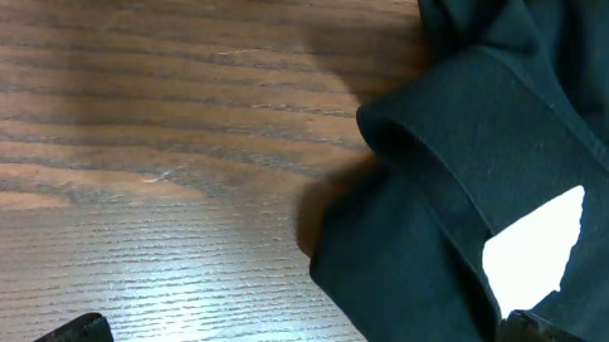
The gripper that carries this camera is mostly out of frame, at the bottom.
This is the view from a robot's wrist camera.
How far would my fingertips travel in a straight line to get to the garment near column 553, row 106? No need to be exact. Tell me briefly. Something like 5in.
